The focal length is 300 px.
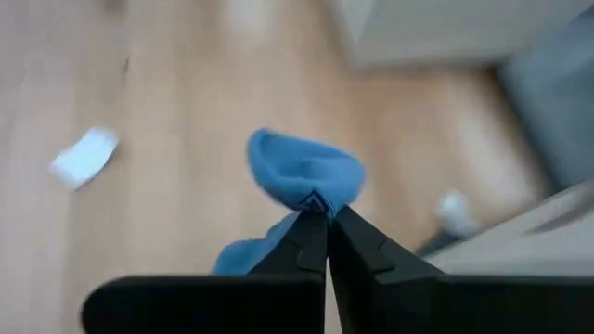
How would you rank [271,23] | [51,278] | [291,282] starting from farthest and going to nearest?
1. [271,23]
2. [51,278]
3. [291,282]

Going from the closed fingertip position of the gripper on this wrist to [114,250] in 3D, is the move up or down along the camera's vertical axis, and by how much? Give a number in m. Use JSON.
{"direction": "down", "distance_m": 0.051}

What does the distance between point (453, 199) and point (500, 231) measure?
57mm

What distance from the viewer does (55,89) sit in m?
0.290

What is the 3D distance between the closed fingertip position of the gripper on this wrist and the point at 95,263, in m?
0.225

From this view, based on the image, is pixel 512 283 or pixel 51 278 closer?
pixel 512 283

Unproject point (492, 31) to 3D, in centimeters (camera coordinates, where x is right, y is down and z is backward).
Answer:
(24.7, -17.1, -37.4)

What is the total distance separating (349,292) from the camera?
7.5 centimetres

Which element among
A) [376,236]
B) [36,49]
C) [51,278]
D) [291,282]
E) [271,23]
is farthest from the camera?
[271,23]

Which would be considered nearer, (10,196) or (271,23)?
(10,196)

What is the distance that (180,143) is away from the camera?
0.297 m

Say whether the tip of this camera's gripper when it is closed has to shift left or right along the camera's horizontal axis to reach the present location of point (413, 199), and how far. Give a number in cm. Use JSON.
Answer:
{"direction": "right", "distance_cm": 12.0}

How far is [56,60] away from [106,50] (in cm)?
4.7

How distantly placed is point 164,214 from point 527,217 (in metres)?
0.367

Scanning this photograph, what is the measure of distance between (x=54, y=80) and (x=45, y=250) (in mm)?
168

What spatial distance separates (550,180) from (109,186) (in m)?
0.516

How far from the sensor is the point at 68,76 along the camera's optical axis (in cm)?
29.8

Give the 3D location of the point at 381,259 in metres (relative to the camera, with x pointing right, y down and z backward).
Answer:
(0.018, 0.020, -0.063)

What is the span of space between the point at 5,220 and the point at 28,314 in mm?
77

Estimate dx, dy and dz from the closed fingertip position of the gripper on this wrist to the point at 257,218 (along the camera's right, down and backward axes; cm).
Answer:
(-4.8, 3.1, -17.6)

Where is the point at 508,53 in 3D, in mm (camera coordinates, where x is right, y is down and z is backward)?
(305, -164, -427)

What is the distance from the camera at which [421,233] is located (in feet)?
1.049

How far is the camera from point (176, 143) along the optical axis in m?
0.296

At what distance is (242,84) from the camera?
0.342m

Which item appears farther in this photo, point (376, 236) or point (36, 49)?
point (36, 49)

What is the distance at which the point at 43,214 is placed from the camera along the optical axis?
0.245 meters

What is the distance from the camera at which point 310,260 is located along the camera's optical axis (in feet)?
0.207
